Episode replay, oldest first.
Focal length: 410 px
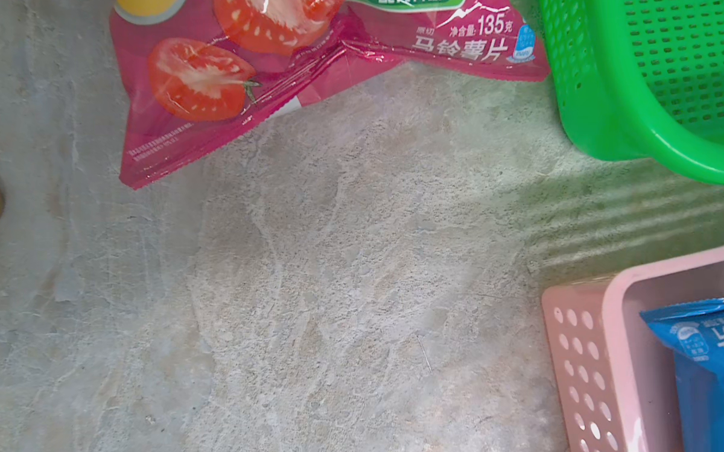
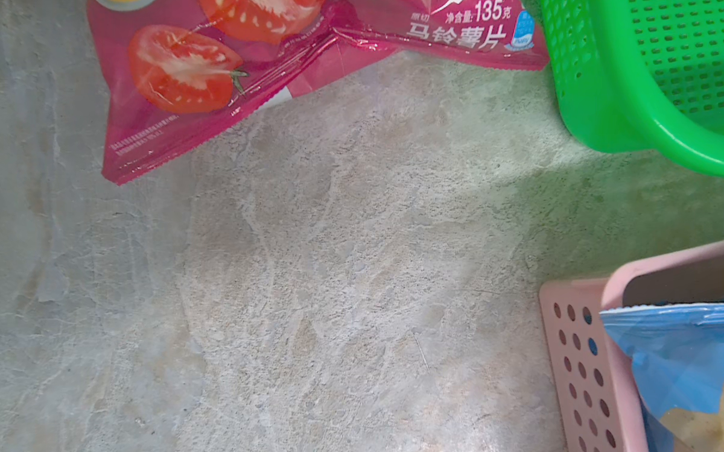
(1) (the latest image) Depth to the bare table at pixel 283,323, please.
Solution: about 22.9 cm
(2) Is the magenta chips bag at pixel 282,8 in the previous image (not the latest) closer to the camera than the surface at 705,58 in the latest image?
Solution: yes
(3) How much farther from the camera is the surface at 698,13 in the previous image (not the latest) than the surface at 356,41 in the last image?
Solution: 7.7 cm
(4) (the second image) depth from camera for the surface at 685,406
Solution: about 13.4 cm
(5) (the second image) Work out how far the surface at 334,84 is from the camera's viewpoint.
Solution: about 24.4 cm
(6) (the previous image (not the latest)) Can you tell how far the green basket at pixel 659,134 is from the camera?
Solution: about 15.2 cm
